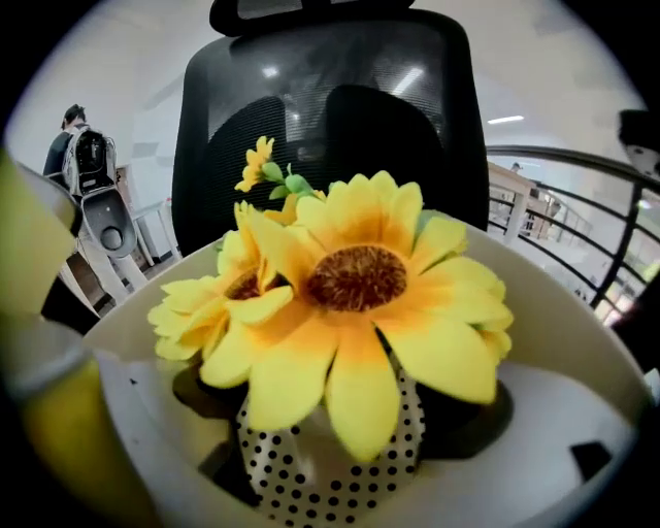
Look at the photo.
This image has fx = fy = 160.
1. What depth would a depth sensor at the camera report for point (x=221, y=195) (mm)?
roughly 195mm
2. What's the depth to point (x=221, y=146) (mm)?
roughly 169mm
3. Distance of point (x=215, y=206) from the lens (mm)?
roughly 201mm
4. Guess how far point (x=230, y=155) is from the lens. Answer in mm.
roughly 174mm
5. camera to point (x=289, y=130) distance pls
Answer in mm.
roughly 161mm
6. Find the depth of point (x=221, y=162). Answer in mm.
roughly 178mm
